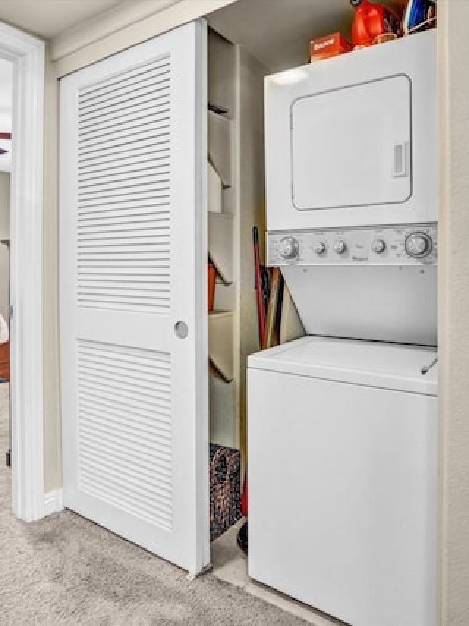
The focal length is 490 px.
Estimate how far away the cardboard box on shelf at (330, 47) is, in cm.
177.3
